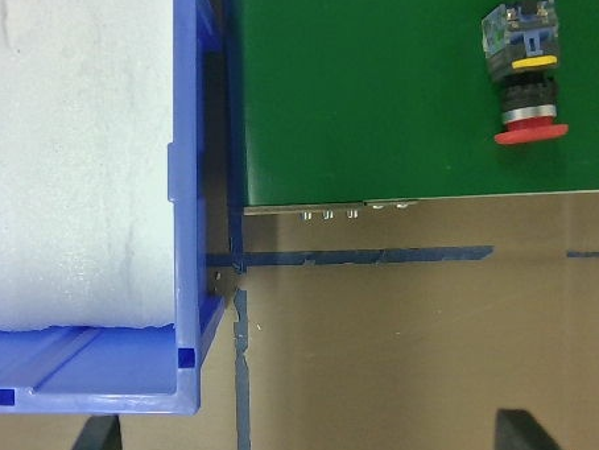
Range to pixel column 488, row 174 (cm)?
About 36.9 centimeters from the camera.
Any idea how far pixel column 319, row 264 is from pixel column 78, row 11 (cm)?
Estimated: 24.2 centimeters.
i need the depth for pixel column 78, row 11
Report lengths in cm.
It's roughly 39.9 centimeters from the lens.
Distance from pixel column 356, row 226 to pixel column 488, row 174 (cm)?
approx 10.5 centimeters
